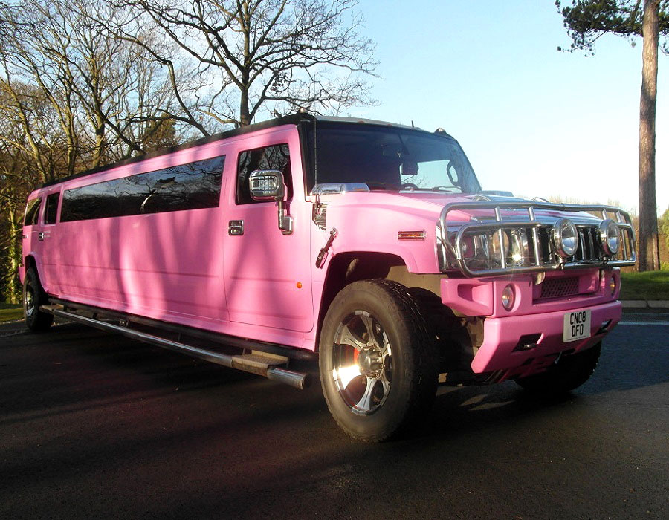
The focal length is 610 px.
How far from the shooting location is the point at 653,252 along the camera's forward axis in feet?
52.1

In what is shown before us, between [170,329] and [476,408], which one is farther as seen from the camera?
[170,329]

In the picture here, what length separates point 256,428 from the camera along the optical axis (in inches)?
164

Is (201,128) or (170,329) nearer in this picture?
(170,329)

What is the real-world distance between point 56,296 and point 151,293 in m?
3.39

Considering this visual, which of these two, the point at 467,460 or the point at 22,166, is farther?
the point at 22,166

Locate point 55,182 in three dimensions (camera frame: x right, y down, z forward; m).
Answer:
(-4.16, -1.16, 9.05)

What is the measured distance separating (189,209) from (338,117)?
64.9 inches

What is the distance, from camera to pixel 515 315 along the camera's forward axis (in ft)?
11.1

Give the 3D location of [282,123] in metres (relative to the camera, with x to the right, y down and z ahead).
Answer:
(-0.40, -1.05, 4.65)

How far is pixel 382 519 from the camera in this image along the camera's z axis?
107 inches

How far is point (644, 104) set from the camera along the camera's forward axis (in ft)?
51.9

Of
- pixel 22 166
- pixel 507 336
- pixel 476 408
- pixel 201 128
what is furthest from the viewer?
pixel 22 166

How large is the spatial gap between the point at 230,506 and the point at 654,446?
8.19ft

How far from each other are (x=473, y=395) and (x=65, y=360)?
4.55 meters

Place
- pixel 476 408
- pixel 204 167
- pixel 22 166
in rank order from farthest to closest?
pixel 22 166, pixel 204 167, pixel 476 408

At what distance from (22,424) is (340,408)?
7.75 ft

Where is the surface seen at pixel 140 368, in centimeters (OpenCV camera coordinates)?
(-200, 112, 625)

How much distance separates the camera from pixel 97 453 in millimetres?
3732

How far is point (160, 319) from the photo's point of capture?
602 centimetres

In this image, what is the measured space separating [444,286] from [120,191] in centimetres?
470

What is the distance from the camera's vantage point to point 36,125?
2280 cm

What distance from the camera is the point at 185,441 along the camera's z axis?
3924mm
